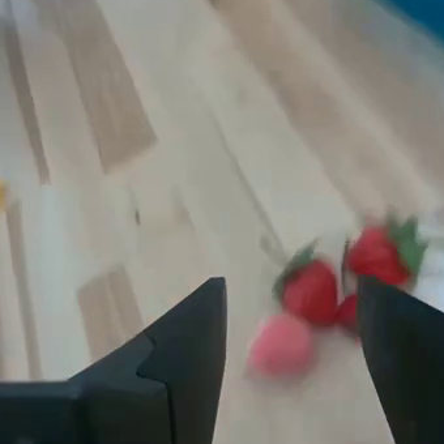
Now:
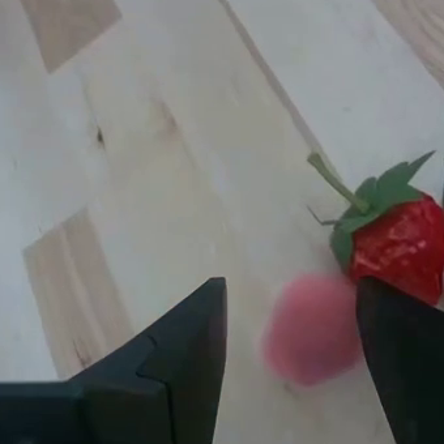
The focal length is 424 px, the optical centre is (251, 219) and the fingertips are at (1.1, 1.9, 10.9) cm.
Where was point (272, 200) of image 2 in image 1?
[241, 264]
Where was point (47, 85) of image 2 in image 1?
[103, 183]
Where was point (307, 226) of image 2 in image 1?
[261, 280]
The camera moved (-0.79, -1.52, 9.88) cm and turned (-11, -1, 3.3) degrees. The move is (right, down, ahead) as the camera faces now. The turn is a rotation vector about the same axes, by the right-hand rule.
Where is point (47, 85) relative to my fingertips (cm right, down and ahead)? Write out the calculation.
In image 1: (103, 183)
Lens distortion: small
Corrected for the turn = (103, 183) rotated by (11, 1, -3.3) degrees = (102, 108)
Shift in x = 102 - 47 = 55 px
Pixels from centre = 102 - 251 = -149 px
Depth = (focal length · move right - pixels from centre · move ahead) / shift = (424 · (-0.79) - (-149) · 9.88) / 55 = (-334.96 - (-1472.12)) / 55 = 1137.16 / 55 = 20.7 cm
Right of the camera ≈ -10.1 cm
Down from the camera ≈ -6.6 cm
From the fingertips = (right, down, depth) - fingertips = (-10.1, -6.6, 20.7) - (1.1, 1.9, 10.9) = (-11.2, -8.5, 9.8) cm
Between the fingers? no
